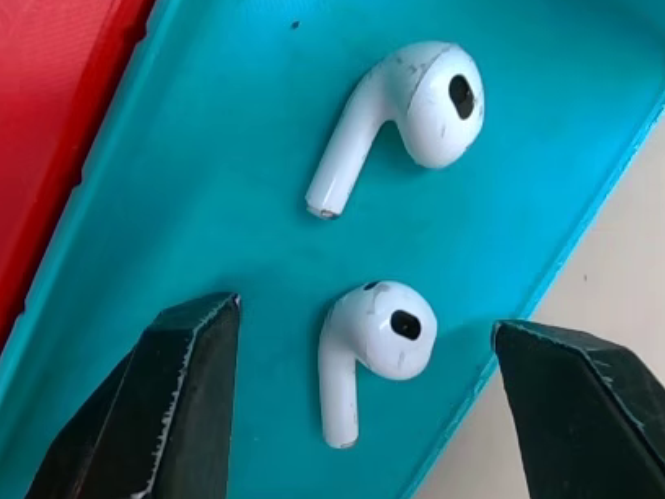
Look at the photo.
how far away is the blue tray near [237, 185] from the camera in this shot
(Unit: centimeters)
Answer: About 9.7 centimeters
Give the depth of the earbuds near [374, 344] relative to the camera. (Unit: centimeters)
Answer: About 9.5 centimeters
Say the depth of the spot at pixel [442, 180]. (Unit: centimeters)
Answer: About 10.1 centimeters
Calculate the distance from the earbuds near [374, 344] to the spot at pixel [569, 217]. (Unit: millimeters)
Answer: About 40 millimeters
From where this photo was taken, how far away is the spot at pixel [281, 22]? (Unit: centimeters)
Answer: About 9.4 centimeters
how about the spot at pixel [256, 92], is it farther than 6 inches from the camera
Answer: No
